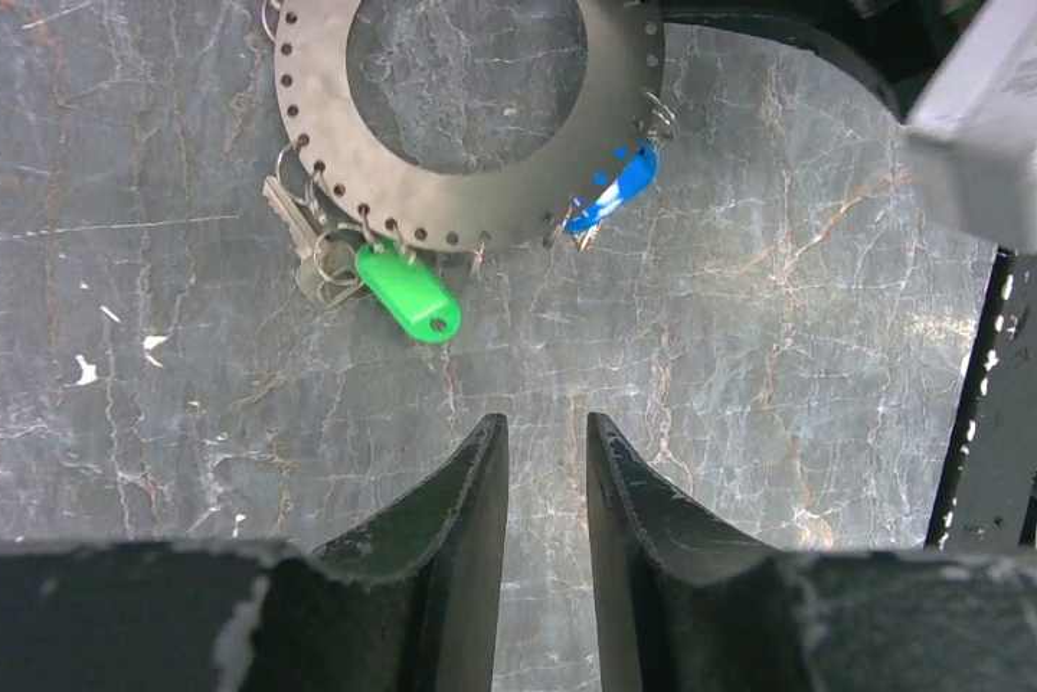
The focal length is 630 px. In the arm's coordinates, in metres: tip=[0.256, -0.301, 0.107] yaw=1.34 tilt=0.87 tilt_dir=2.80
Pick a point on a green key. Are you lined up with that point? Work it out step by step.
Green key: at (422, 306)
Going straight down, the gripper lands at: (516, 391)
Offset right in the image ≈ -0.034 m
Offset up in the image ≈ 0.033 m
Image right, in the arm's axes = (cos(yaw), sin(yaw)) = (cos(1.34), sin(1.34)) = (0.229, 0.973)
Image up, in the arm's axes = (-sin(yaw), cos(yaw)) = (-0.973, 0.229)
Move = offset right × image right + offset up × image up = -0.034 × (0.229, 0.973) + 0.033 × (-0.973, 0.229) = (-0.040, -0.026) m
Target = tip + move = (0.256, -0.301) + (-0.040, -0.026) = (0.216, -0.327) m
Length of the move = √((-0.040)² + (-0.026)²) = 0.048 m
Lined up (within 0.02 m)? 0.048 ≥ 0.02, so no
